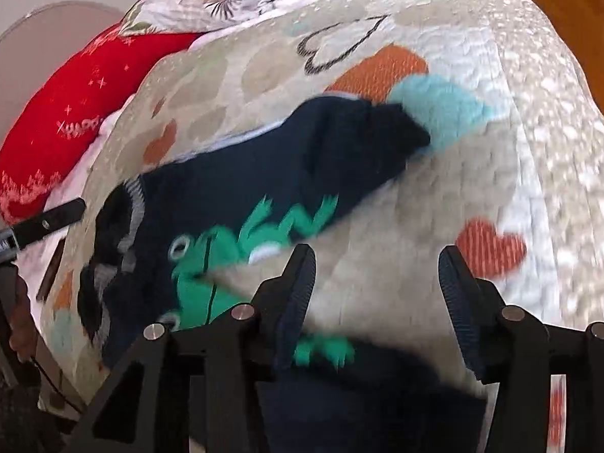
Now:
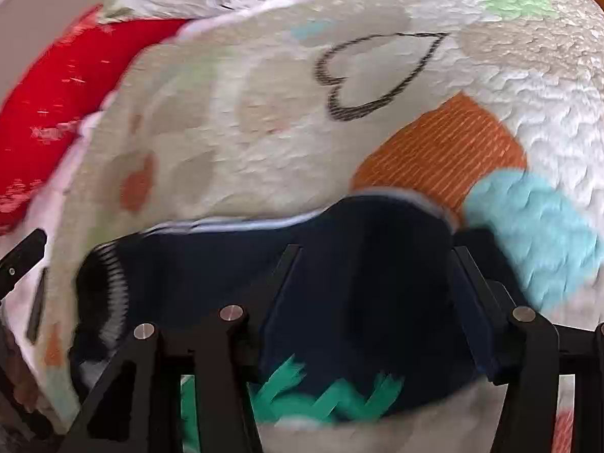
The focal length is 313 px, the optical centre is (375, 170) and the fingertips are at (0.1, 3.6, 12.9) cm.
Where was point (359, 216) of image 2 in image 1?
[314, 107]
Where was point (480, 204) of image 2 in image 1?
[396, 94]
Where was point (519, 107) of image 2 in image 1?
[427, 44]
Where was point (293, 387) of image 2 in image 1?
[264, 219]
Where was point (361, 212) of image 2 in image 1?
[314, 105]
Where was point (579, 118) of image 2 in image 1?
[470, 43]
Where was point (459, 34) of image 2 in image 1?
[397, 14]
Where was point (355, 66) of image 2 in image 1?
[325, 42]
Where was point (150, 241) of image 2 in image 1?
[170, 166]
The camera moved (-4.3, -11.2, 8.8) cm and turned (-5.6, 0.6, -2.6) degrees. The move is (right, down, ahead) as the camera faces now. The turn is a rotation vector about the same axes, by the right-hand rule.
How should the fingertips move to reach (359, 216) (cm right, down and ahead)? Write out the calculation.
Match in image 1: (314, 107)
Lens distortion: small
With the camera's turn undone = (314, 107) rotated by (5.6, -0.6, 2.6) degrees = (313, 71)
Parallax in y = 71 - 216 = -145 px
Pixels from centre = 71 - 170 = -99 px
Depth = (focal length × move down - pixels from centre × move ahead) / parallax = (313 × (-11.2) - (-99) × 8.8) / (-145) = (-3505.6 - (-871.2)) / (-145) = -2634.4 / (-145) = 18.2 cm
Right of the camera = (x - centre x) × depth / focal length = (359 - 375) × 18.2 / 313 = -0.9 cm
Down from the camera = (y - centre y) × depth / focal length = (216 - 170) × 18.2 / 313 = 2.7 cm
From the fingertips = (right, down, depth) - fingertips = (-0.9, 2.7, 18.2) - (0.1, 3.6, 12.9) = (-1.0, -0.9, 5.3) cm
Between the fingers? no
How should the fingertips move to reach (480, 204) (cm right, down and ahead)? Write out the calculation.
Match in image 1: (396, 94)
Lens distortion: small
With the camera's turn undone = (396, 94) rotated by (5.6, -0.6, 2.6) degrees = (398, 62)
Parallax in y = 62 - 204 = -142 px
Pixels from centre = 62 - 170 = -108 px
Depth = (focal length × move down - pixels from centre × move ahead) / parallax = (313 × (-11.2) - (-108) × 8.8) / (-142) = (-3505.6 - (-950.4)) / (-142) = -2555.2 / (-142) = 18.0 cm
Right of the camera ≈ 6.3 cm
Down from the camera ≈ 2.0 cm
From the fingertips = (right, down, depth) - fingertips = (6.3, 2.0, 18.0) - (0.1, 3.6, 12.9) = (6.2, -1.6, 5.1) cm
Between the fingers? no
